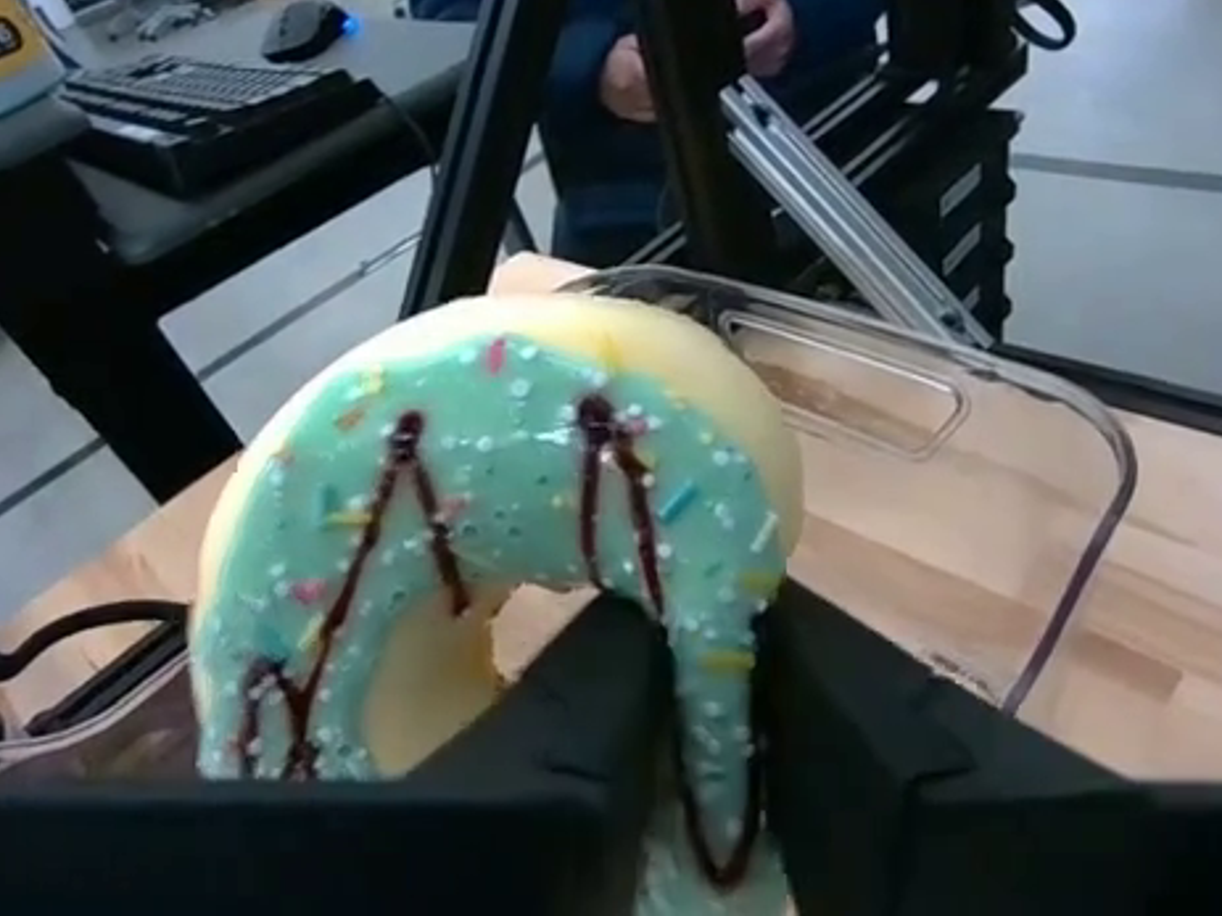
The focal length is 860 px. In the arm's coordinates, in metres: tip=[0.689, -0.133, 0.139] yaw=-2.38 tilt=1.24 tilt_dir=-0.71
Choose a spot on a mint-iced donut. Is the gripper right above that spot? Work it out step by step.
Mint-iced donut: at (500, 560)
Going straight down, the gripper lands at: (704, 598)
Error right in the image ≈ -0.017 m
Error up in the image ≈ -0.010 m (measured in the arm's xy plane; from this camera angle, the point appears above the landing spot)
Image right, in the arm's axes = (cos(yaw), sin(yaw)) = (cos(-2.38), sin(-2.38)) = (-0.724, -0.690)
Image up, in the arm's axes = (-sin(yaw), cos(yaw)) = (0.690, -0.724)
Move = error right × image right + error up × image up = -0.017 × (-0.724, -0.690) + (-0.010) × (0.690, -0.724) = (0.005, 0.019) m
Goal = tip + move = (0.689, -0.133) + (0.005, 0.019) = (0.694, -0.114) m
Length of the move = √(0.005² + 0.019²) = 0.01965 m
Lined up (within 0.02 m)? 0.01965 < 0.02, so yes
